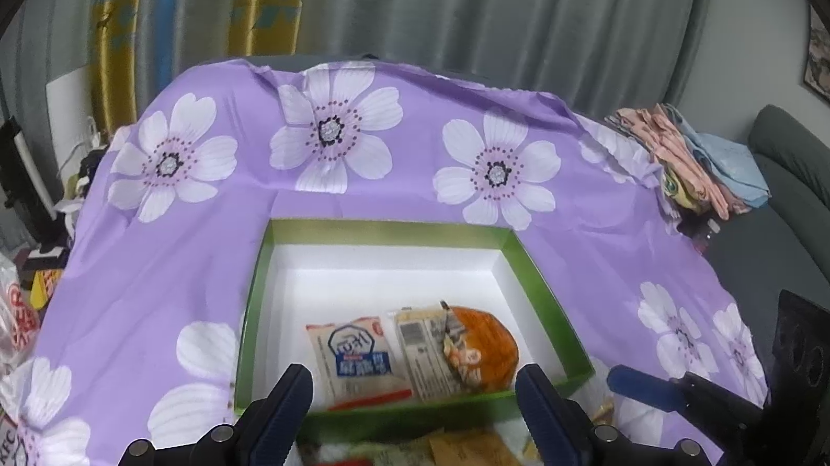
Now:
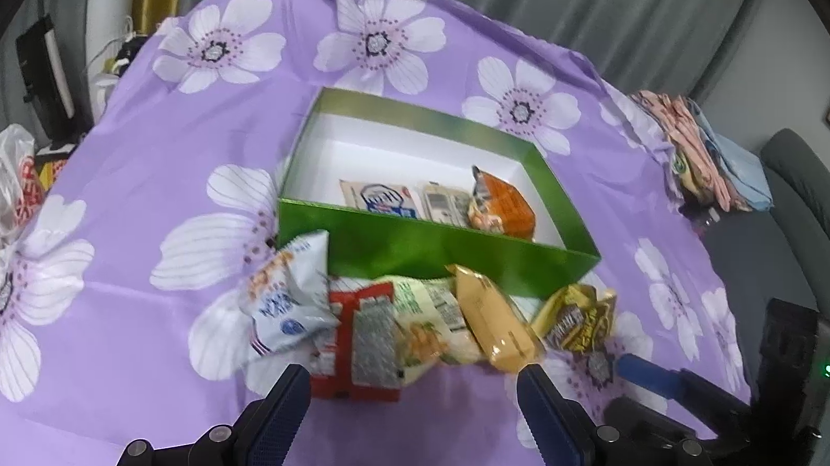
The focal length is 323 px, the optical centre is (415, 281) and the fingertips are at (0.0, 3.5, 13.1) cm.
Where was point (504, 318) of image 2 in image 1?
out of view
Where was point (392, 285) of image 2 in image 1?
[370, 459]
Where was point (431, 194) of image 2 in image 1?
[404, 325]
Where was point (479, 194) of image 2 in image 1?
[453, 331]
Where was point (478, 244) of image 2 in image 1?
[454, 407]
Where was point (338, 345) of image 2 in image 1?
out of view
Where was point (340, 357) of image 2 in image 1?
out of view
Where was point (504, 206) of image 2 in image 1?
[482, 337]
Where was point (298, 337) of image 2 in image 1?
out of view
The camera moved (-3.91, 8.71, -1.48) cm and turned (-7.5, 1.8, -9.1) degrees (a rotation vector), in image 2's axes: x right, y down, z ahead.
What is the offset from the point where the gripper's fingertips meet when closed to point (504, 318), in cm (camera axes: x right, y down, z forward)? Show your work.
Match in image 1: out of view, so can't triangulate
Depth: about 20.5 cm
Right of the camera: about 5.8 cm
Down from the camera: about 2.5 cm
Offset = (right, down, depth) - fingertips = (5.8, 2.5, 20.5) - (0.0, 3.5, 13.1) = (5.8, -1.0, 7.4) cm
Would closing now pinch that exact spot? no
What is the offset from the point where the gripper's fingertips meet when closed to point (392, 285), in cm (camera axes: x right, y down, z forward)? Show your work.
Match in image 1: (370, 459)
Lens distortion: too large to triangulate
Depth: about 22.7 cm
Right of the camera = (x - centre x) * depth / focal length = (392 - 415) * 22.7 / 323 = -1.6 cm
Down from the camera = (y - centre y) * depth / focal length = (285 - 281) * 22.7 / 323 = 0.3 cm
Offset = (right, down, depth) - fingertips = (-1.6, 0.3, 22.7) - (0.0, 3.5, 13.1) = (-1.6, -3.2, 9.6) cm
Would closing now pinch that exact spot? no
